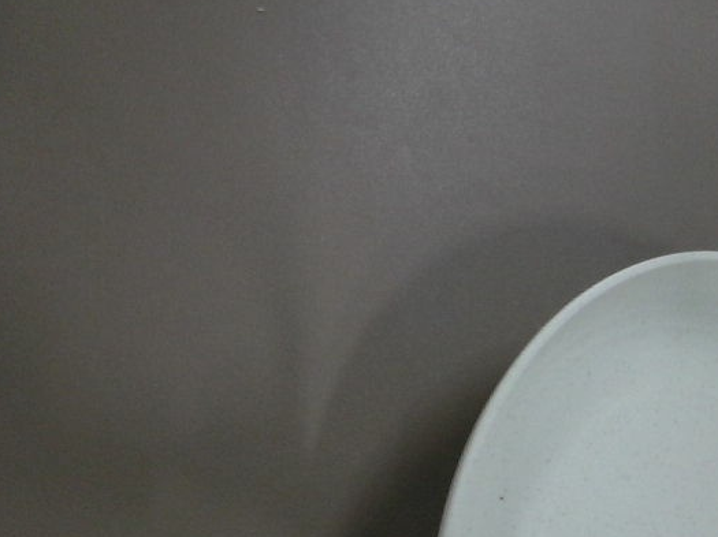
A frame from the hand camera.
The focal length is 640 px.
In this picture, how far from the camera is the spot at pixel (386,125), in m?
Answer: 0.211 meters
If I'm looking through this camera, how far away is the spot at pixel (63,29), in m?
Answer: 0.186 meters
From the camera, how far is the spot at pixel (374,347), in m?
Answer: 0.192 meters
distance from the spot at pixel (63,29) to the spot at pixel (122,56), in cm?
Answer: 1.7 centimeters
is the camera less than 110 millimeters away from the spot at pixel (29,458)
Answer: no
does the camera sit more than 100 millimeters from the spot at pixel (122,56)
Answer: yes
